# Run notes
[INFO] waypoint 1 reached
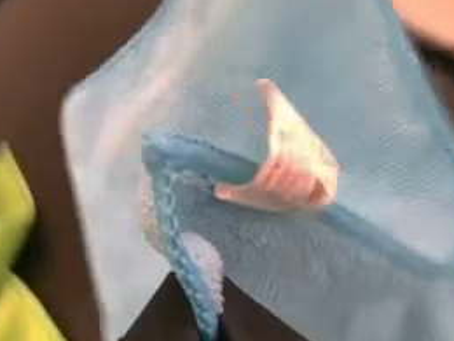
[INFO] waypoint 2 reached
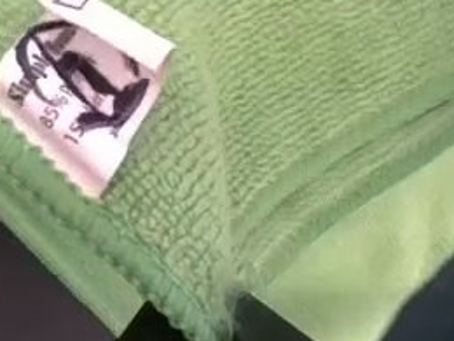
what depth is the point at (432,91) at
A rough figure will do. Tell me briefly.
Estimated at 6 inches.

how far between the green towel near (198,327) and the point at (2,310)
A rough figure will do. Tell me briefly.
About 3 inches.

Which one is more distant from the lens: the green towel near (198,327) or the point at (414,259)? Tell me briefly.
The point at (414,259) is further.

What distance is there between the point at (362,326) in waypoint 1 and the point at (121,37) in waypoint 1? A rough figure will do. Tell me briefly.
Around 9 inches, point to point.

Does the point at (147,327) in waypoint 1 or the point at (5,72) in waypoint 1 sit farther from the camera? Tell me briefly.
The point at (5,72) in waypoint 1, I'd say.

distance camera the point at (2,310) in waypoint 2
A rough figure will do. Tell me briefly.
Close to 6 inches.

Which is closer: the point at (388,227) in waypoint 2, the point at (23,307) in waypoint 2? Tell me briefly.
The point at (23,307) in waypoint 2 is closer to the camera.

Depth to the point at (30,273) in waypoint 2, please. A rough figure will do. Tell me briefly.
Approximately 6 inches.

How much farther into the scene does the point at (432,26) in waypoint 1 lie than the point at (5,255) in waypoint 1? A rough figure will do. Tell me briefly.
I'd say 3 inches.

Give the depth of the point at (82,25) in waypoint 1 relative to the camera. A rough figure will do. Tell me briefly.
Close to 15 inches.

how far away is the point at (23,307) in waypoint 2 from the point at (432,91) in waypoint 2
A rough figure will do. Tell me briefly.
I'd say 5 inches.

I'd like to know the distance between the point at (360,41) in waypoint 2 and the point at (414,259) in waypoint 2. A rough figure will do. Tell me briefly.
The distance is about 4 inches.

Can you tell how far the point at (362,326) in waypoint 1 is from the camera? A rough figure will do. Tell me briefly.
The camera is 9 inches from the point at (362,326) in waypoint 1.

